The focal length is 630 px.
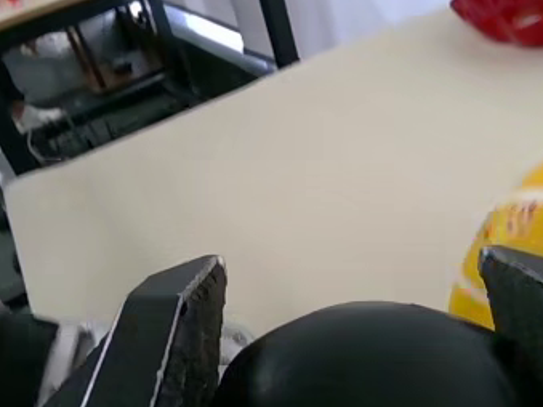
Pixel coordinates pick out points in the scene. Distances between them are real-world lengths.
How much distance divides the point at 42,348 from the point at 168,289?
9.83 inches

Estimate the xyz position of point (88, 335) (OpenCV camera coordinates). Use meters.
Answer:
(-0.093, 0.068, 0.321)

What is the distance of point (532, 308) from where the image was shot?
7.8cm

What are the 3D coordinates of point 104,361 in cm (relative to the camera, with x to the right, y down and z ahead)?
(-1.8, 1.7, 6.7)

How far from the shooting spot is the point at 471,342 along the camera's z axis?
0.257 feet

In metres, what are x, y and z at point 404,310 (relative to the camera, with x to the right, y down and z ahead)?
(0.018, 0.014, 0.084)

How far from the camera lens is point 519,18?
2.573ft

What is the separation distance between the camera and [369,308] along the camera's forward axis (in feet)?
0.279

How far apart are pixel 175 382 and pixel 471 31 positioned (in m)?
0.799

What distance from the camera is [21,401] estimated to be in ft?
0.966

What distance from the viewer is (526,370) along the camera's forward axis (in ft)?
0.249

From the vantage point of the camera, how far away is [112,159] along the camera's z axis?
2.469ft

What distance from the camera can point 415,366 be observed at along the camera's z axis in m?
0.073

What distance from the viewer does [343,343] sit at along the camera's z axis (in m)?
0.078
